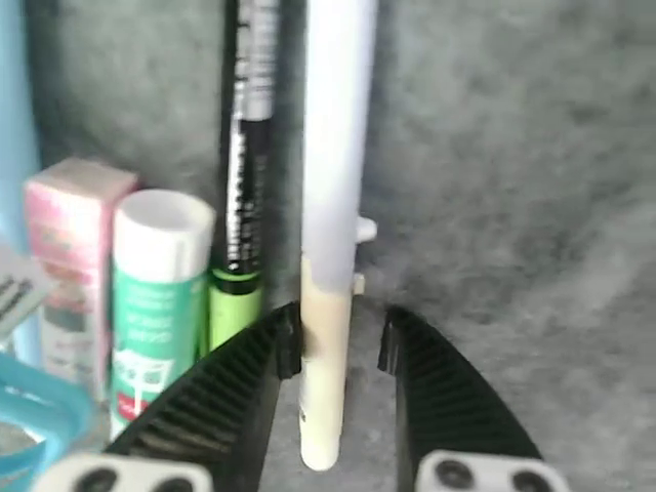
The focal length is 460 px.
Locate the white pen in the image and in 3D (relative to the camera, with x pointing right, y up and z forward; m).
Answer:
[333,154], at (-0.001, 0.018, 0.088)

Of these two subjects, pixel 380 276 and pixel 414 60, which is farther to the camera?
pixel 380 276

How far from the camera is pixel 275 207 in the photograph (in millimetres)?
107

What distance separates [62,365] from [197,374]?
4.4 centimetres

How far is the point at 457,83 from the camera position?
0.302 feet

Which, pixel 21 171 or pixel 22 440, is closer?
pixel 21 171

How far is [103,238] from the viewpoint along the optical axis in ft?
0.318

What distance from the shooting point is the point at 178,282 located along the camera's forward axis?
3.88 inches

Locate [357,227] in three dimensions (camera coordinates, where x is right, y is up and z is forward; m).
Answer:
(0.004, 0.004, 0.101)

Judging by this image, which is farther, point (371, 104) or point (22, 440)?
point (22, 440)

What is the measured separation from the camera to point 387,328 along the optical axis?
0.115m

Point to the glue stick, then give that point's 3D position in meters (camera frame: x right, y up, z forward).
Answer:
[159, 297], at (-0.038, -0.011, 0.099)

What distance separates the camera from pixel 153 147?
10.2cm

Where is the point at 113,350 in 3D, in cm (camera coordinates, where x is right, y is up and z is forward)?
(-5.6, -2.6, 11.6)

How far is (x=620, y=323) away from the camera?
11.8cm

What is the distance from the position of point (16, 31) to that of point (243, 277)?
0.066 meters

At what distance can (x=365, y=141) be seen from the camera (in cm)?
9.9

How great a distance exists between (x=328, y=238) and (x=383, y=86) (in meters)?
0.033

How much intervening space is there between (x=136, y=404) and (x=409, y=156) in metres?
0.088
